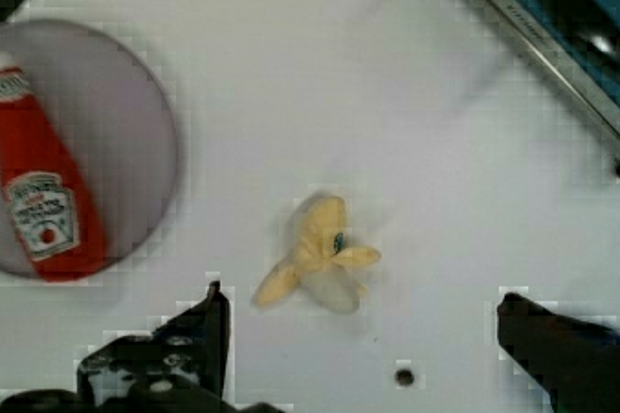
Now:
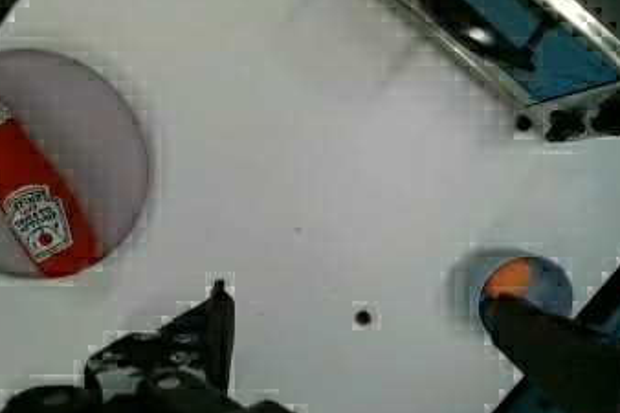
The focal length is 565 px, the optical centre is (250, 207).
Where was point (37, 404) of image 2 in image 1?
on the gripper
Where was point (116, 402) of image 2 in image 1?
on the gripper
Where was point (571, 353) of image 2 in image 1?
on the gripper
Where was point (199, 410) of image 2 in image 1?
on the gripper
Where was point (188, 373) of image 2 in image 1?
on the gripper
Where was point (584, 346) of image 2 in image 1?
on the gripper
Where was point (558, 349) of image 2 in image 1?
on the gripper
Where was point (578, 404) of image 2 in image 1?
on the gripper
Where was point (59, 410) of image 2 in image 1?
on the gripper
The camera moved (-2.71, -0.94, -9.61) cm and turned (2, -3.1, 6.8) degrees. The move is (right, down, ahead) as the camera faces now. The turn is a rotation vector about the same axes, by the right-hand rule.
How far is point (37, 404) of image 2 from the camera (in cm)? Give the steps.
Same point in image 1: it moves with the camera, so can't triangulate
Depth ≈ 9.4 cm
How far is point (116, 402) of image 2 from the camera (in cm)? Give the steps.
Same point in image 1: it moves with the camera, so can't triangulate
Depth ≈ 10.3 cm
